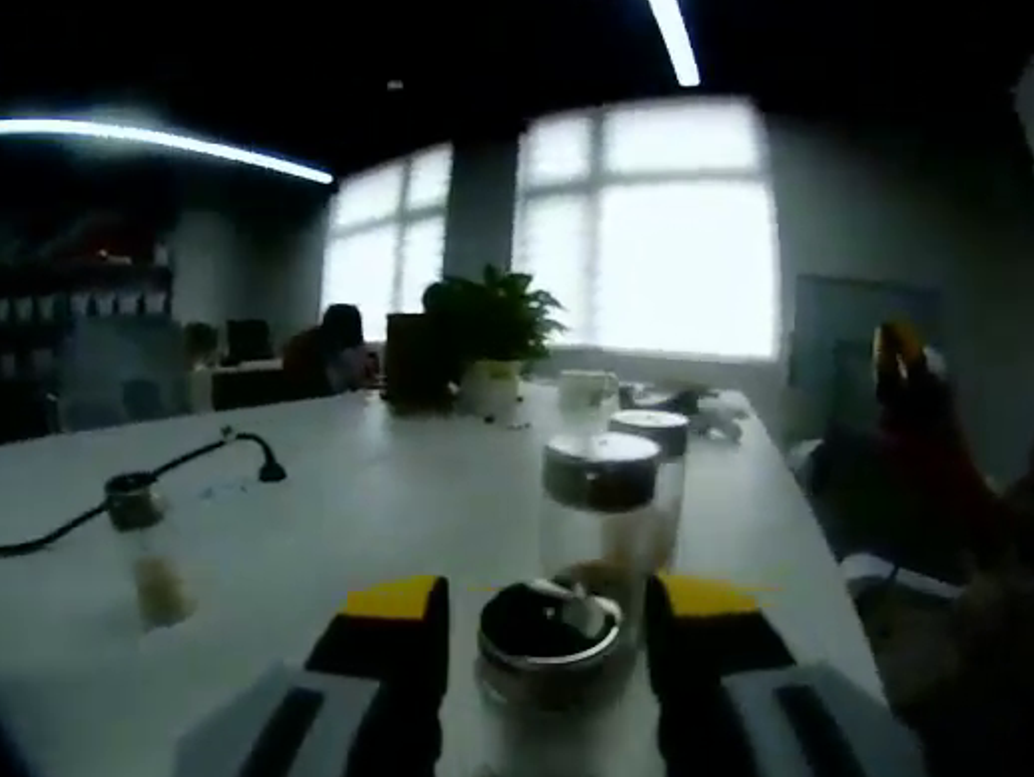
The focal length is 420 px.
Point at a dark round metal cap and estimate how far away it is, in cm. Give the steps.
Pixel: (607, 470)
Opposite edges: (543, 473), (655, 473)
Apparent size = 655 - 543 = 112 px
Physical size ≈ 5.1 cm
Depth = focal length * physical size / apparent size = 420 * 5.1 / 112 = 19.1 cm
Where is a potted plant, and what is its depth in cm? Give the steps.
Pixel: (492, 320)
Opposite edges: (444, 351), (552, 315)
Apparent size = sqrt((552 - 444)^2 + (351 - 315)^2) = 114 px
Physical size ≈ 29.6 cm
Depth = focal length * physical size / apparent size = 420 * 29.6 / 114 = 109.1 cm
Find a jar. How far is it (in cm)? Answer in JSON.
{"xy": [665, 428], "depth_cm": 25.5}
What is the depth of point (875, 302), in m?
1.601
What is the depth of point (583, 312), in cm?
270.2
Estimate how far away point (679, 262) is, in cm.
238.8
